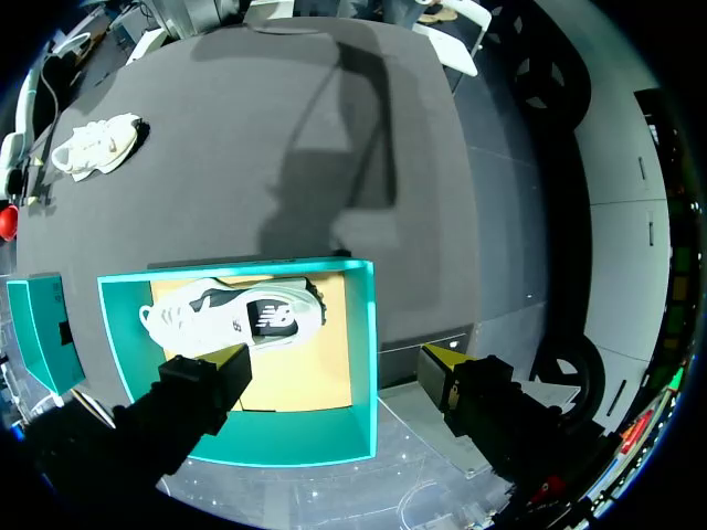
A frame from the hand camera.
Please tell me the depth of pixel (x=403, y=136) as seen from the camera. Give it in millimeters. Pixel (x=403, y=136) sits about 388 mm away.
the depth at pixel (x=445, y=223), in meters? 0.411 m.
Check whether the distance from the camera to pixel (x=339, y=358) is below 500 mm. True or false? true
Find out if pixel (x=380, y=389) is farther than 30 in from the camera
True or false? false
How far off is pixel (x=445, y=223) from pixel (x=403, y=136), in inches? Straight line: 7.3 in.
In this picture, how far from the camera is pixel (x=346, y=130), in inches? It's 14.6 in away.
